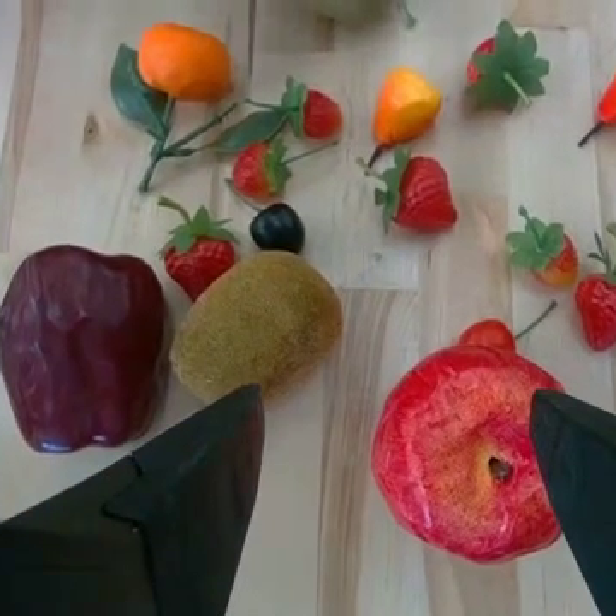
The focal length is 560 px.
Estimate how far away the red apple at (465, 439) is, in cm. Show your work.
True span ≈ 7.3 cm
Opposite edges: (464, 556), (467, 341)
Apparent span = √((467 - 464)² + (556 - 341)²) = 215 px
Depth = focal length · true span / apparent span = 560 · 7.3 / 215 = 19.0 cm
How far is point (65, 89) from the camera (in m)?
0.29
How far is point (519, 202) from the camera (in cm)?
26.7
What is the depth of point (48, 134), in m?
0.29
